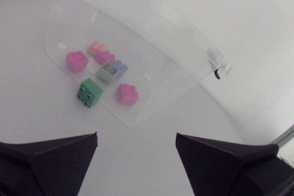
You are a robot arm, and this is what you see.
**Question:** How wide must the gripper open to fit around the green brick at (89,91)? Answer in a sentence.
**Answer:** The span of the green brick at (89,91) from edge to edge is 1.4 in.

